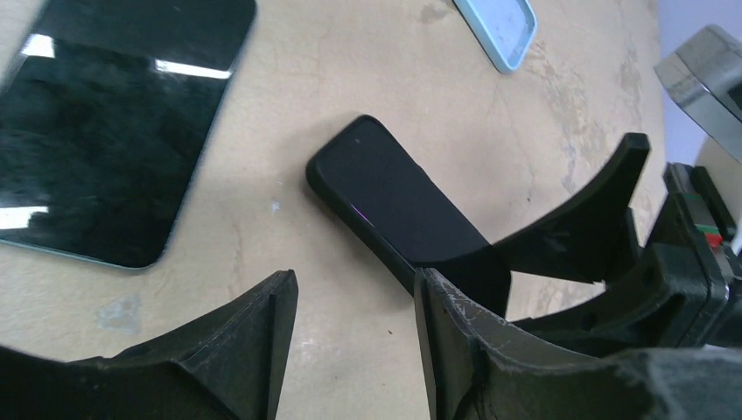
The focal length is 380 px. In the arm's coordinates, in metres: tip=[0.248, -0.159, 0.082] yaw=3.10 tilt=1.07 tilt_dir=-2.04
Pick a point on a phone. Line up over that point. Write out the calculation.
Phone: pixel (367, 178)
Where the gripper would land: (280, 269)
Offset right in the picture ≈ 0.043 m
Offset up in the picture ≈ 0.052 m
Picture right, in the arm's axes = (cos(yaw), sin(yaw)) = (cos(3.10), sin(3.10)) = (-0.999, 0.042)
Picture up, in the arm's axes = (-sin(yaw), cos(yaw)) = (-0.042, -0.999)
Move = offset right × picture right + offset up × picture up = 0.043 × (-0.999, 0.042) + 0.052 × (-0.042, -0.999) = (-0.045, -0.050) m
Target = tip + move = (0.248, -0.159) + (-0.045, -0.050) = (0.203, -0.209) m
Distance to move = √((-0.045)² + (-0.050)²) = 0.067 m
Lined up to begin with (within 0.02 m)? 0.067 ≥ 0.02, so no
